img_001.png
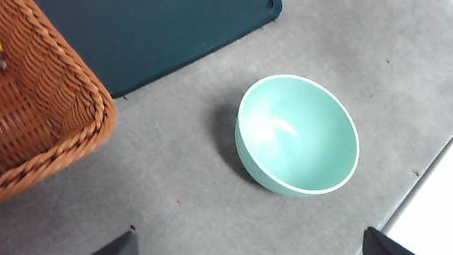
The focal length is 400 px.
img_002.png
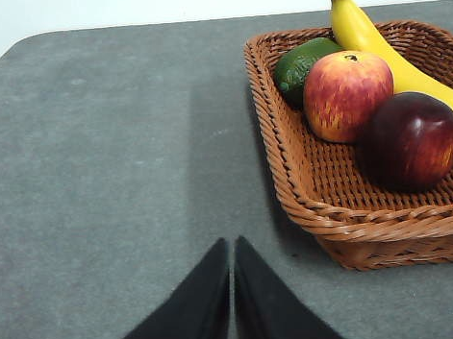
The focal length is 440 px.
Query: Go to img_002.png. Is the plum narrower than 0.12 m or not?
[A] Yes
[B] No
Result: [A]
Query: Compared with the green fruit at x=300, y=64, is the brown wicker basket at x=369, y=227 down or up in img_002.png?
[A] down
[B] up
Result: [A]
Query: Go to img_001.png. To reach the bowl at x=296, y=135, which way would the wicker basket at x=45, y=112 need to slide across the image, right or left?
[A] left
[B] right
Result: [B]
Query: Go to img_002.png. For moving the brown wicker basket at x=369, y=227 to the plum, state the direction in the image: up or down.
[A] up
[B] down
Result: [A]
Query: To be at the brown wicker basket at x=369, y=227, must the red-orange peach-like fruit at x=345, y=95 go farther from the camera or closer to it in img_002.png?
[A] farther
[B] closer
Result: [B]
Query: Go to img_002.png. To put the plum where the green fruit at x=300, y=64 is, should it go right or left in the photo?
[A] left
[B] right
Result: [A]
